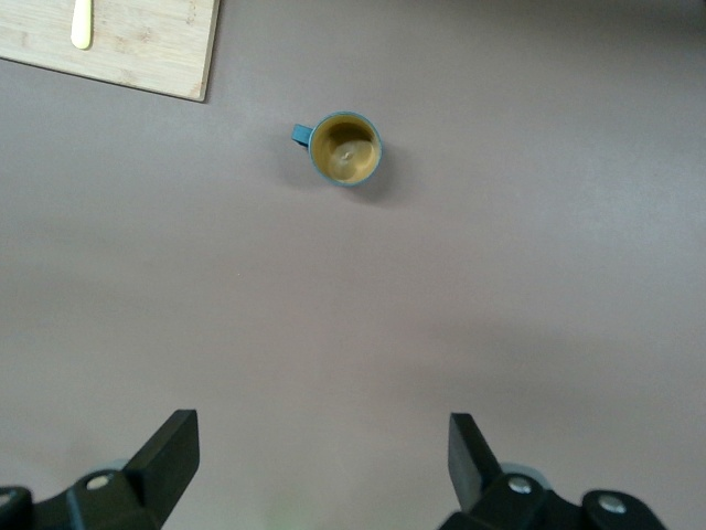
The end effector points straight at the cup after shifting 0.0 cm to the right and 16.9 cm up.
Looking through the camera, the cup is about 54.9 cm away.
